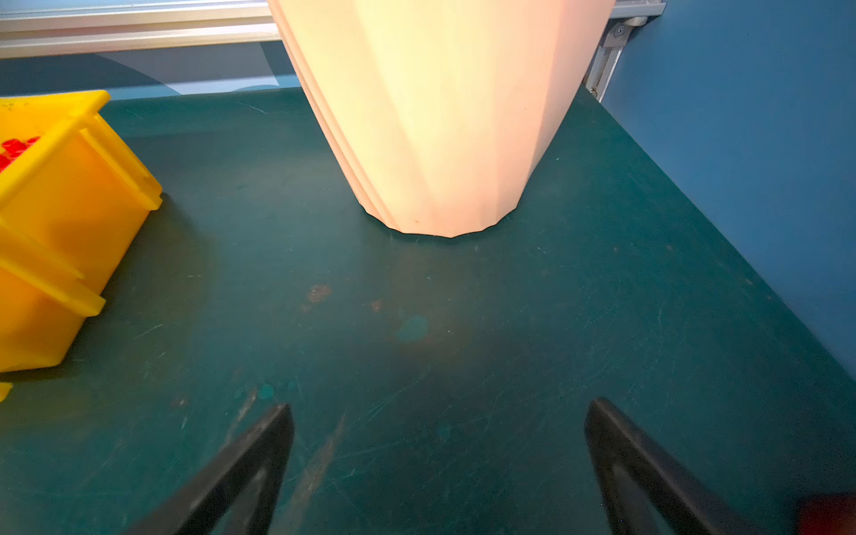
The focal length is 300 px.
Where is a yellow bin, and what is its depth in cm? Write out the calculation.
Pixel: (78, 190)
Edges: (80, 92), (80, 325)
Size in pixels = 325 − 92 = 233 px
True size ≈ 14.9 cm
Distance from the camera = focal length × true size ÷ size in pixels = 300 × 14.9 ÷ 233 = 19.2 cm
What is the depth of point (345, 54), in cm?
12.4
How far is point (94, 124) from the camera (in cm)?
20.1
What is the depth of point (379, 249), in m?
0.230
